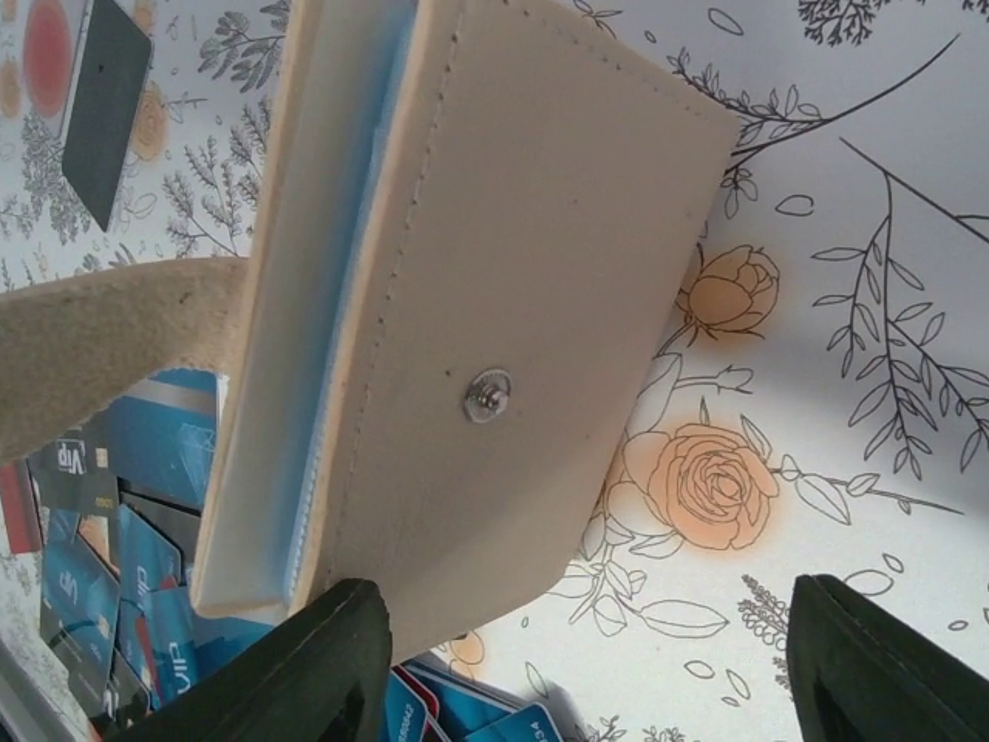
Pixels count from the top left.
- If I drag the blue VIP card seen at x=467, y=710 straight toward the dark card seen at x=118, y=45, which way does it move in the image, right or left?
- left
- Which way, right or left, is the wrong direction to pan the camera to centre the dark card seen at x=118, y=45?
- right
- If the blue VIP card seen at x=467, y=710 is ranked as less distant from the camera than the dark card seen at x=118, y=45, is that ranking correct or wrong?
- correct
